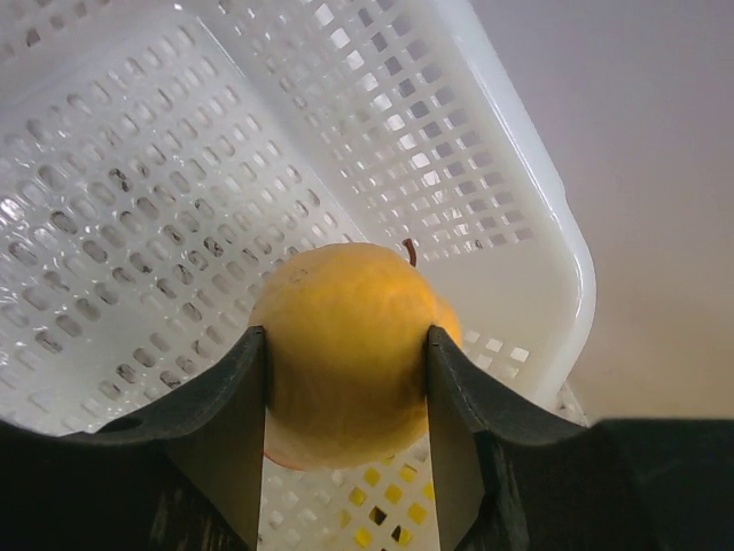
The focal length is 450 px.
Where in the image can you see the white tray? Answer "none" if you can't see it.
(172,172)
